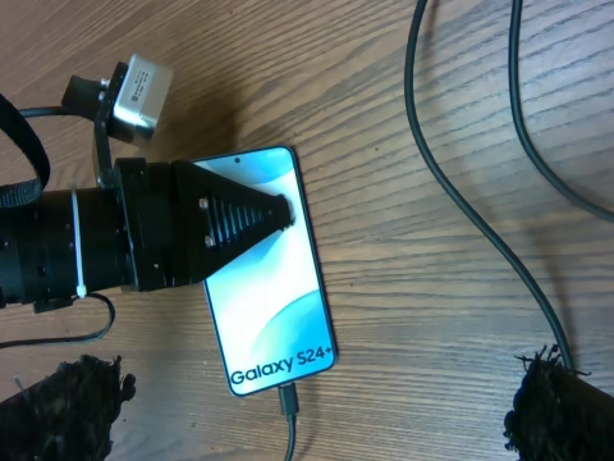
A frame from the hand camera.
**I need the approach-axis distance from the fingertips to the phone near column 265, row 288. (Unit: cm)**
The phone near column 265, row 288 lies ahead of the gripper tips, along the gripper axis, by 16.6 centimetres.

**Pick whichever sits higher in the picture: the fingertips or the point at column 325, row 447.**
The fingertips are higher in the picture.

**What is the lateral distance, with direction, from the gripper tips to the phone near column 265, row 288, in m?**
To line the gripper up with the phone near column 265, row 288, it needs to move 0.039 metres to the left.

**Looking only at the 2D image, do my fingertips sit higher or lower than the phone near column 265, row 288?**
In the 2D image, the fingertips appear lower than the phone near column 265, row 288.

